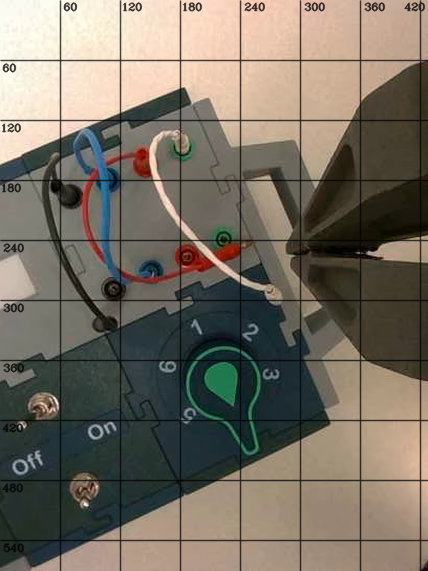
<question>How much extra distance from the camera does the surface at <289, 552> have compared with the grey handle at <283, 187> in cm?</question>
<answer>5 cm</answer>
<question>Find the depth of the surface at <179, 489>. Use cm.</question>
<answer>27 cm</answer>
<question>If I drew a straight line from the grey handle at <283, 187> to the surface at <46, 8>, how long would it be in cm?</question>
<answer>17 cm</answer>
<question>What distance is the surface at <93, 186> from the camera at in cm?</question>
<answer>25 cm</answer>
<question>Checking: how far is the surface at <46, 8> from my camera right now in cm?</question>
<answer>26 cm</answer>
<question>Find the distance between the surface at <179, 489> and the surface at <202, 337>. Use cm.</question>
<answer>9 cm</answer>
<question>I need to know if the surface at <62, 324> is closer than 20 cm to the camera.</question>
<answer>no</answer>
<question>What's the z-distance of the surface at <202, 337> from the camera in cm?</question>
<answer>27 cm</answer>
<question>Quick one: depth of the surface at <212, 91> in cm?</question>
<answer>27 cm</answer>
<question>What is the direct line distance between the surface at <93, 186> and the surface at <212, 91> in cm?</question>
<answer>9 cm</answer>
